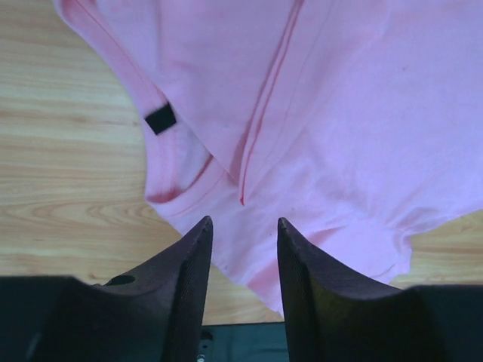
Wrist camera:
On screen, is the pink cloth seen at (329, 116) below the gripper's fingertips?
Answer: Nope
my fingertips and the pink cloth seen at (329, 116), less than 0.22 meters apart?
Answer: Yep
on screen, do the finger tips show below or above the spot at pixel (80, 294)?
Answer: Above
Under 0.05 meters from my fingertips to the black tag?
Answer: Nope
